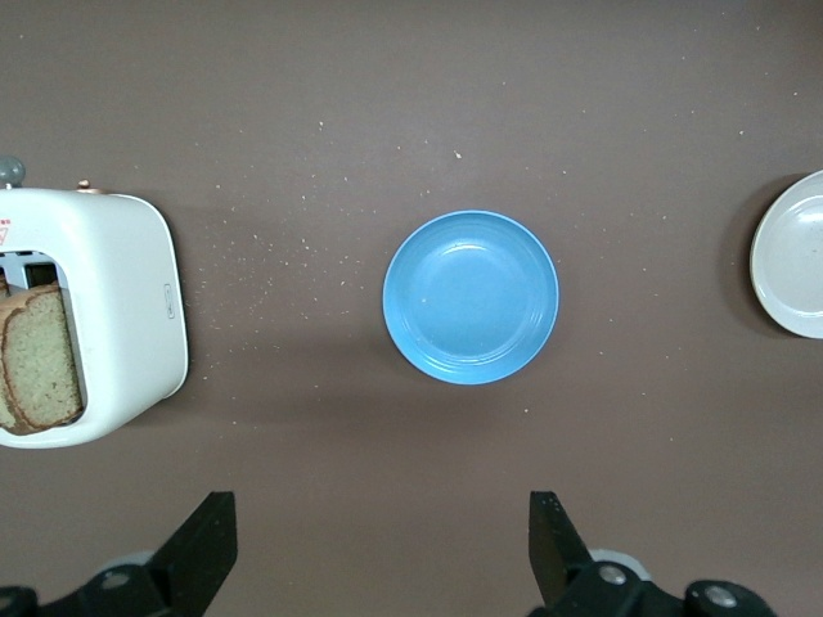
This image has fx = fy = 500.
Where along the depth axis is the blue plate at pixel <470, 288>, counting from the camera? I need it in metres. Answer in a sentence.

From where the picture was taken, the blue plate at pixel <470, 288> is about 0.573 metres away.

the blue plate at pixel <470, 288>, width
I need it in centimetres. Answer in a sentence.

The true width of the blue plate at pixel <470, 288> is 19.7 centimetres.

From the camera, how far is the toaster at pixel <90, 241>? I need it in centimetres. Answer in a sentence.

From where the picture was taken, the toaster at pixel <90, 241> is about 41.1 centimetres away.

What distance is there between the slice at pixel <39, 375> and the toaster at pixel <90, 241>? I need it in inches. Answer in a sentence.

The real-world distance between the slice at pixel <39, 375> and the toaster at pixel <90, 241> is approximately 4.5 inches.

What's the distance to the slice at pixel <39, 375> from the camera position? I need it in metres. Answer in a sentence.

The range from the camera to the slice at pixel <39, 375> is 0.380 metres.

